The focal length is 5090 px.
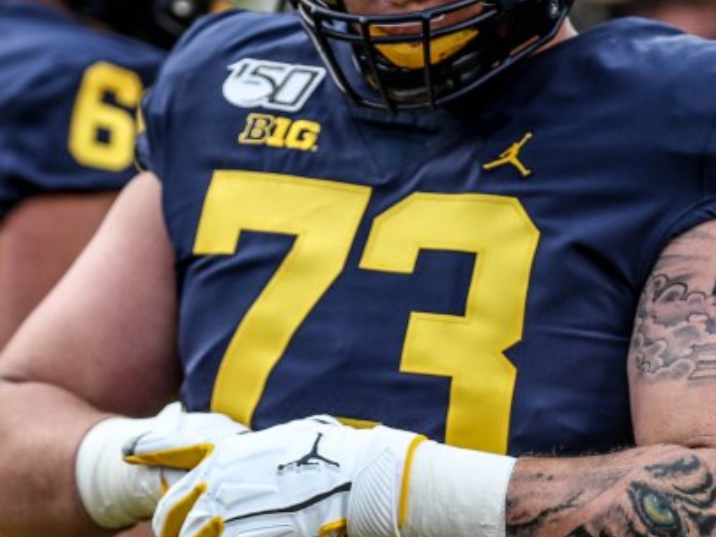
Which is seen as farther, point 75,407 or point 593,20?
point 593,20

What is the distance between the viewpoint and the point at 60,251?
7051 mm

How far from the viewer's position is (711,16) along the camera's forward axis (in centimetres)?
1112

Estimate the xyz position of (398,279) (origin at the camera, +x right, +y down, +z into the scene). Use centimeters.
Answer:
(5, 1, 575)

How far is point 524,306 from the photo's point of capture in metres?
5.62

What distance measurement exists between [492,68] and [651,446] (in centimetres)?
69

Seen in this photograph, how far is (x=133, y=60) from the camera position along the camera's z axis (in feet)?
24.2

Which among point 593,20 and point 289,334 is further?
point 593,20

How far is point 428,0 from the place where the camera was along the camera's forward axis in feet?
19.3

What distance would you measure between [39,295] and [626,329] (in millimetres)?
1512

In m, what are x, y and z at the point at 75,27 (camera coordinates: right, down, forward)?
(-0.42, -0.36, 7.57)

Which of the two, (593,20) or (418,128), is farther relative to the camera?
(593,20)

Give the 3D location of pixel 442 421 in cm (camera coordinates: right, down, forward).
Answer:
(9, 17, 562)

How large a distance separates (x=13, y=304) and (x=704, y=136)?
1.60m

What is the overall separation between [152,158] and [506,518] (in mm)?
1111

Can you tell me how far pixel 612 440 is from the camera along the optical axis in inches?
223

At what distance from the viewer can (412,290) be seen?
226 inches

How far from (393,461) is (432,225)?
0.48 meters

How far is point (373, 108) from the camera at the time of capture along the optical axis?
606cm

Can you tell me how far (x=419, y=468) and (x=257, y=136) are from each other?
2.78ft

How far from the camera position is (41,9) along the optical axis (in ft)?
25.2
